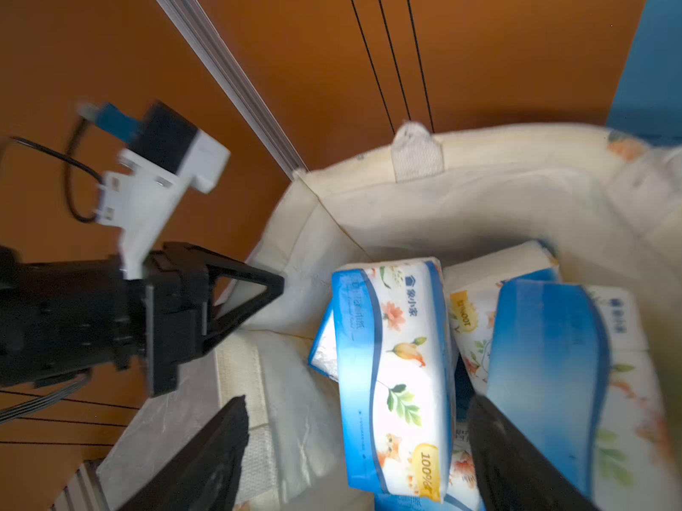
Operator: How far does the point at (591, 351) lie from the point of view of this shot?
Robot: 137mm
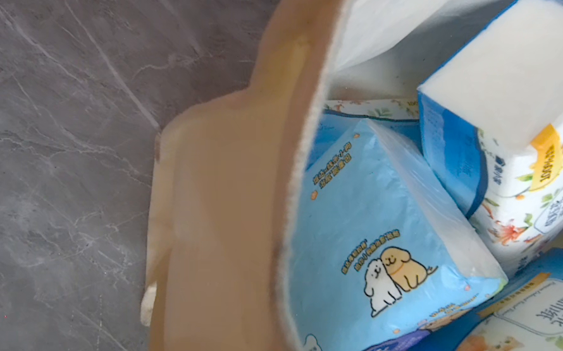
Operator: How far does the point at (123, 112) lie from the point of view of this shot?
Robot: 350mm
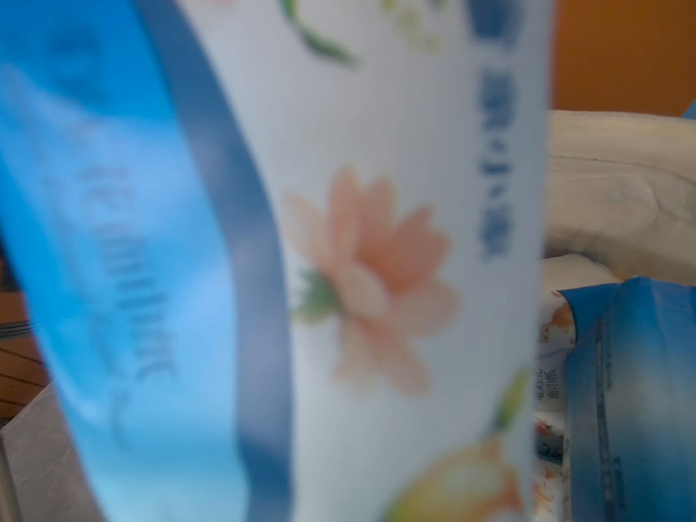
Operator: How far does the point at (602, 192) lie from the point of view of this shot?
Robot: 232mm
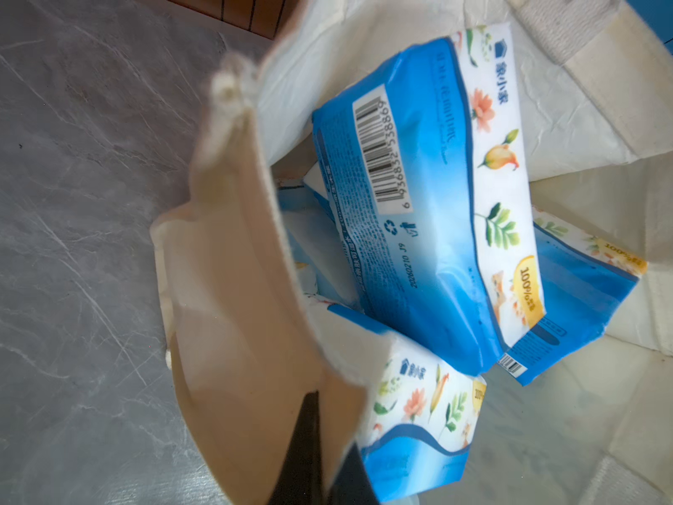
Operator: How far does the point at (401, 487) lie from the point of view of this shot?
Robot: 125mm
